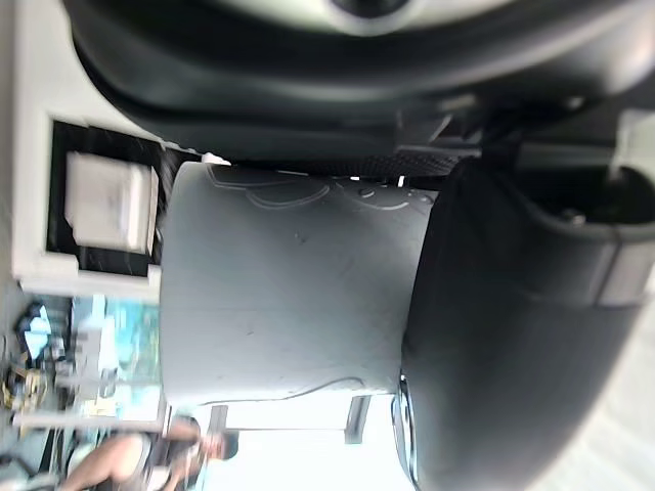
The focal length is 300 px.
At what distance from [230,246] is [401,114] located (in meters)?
0.043

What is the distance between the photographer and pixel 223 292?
65mm

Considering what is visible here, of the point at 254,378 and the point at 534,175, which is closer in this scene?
the point at 534,175

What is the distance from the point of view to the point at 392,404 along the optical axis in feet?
0.261

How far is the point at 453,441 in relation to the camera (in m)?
0.060

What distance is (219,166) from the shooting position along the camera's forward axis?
75 millimetres

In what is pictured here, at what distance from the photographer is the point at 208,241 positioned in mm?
66

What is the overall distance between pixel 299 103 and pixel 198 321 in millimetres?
48

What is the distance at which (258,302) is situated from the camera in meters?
0.065

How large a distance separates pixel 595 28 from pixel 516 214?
0.87 inches

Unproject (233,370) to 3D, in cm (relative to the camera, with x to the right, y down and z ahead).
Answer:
(-2.4, 2.4, 6.7)

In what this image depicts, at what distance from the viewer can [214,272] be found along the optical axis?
0.065 metres

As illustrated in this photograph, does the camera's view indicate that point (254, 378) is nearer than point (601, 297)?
No

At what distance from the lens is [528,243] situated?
0.133ft

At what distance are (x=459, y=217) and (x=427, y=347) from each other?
2.7cm

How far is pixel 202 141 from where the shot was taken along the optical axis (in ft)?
0.204

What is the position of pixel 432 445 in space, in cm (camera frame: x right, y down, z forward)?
(1.9, 3.9, 6.5)

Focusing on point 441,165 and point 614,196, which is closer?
point 614,196

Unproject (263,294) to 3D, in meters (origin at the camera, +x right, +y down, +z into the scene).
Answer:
(-0.017, 0.007, 0.065)

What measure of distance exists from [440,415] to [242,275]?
50 millimetres

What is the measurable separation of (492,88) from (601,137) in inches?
0.65
